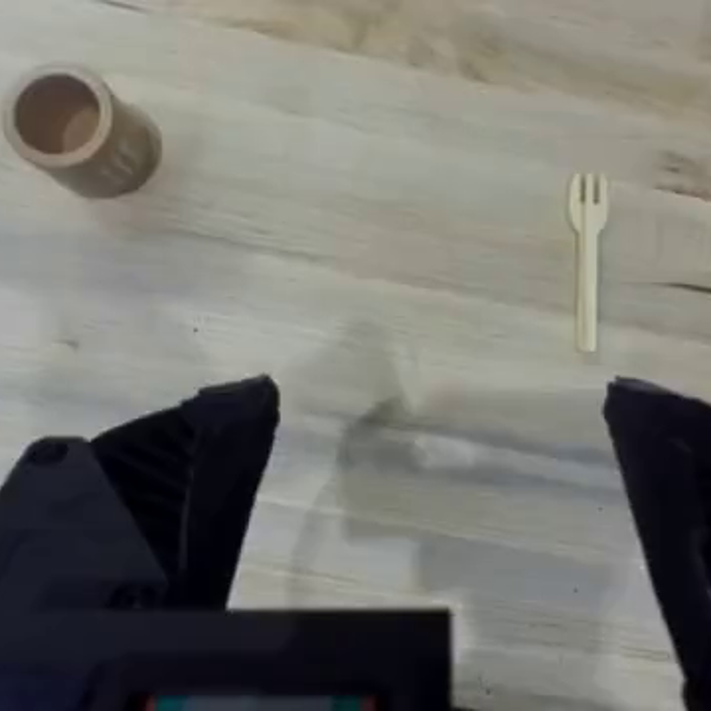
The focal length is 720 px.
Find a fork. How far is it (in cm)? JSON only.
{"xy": [587, 257], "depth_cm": 44.9}
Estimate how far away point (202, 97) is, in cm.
44.4
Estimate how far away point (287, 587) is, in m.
0.42
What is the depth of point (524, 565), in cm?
43.5
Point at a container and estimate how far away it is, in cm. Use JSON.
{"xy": [81, 135], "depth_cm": 41.6}
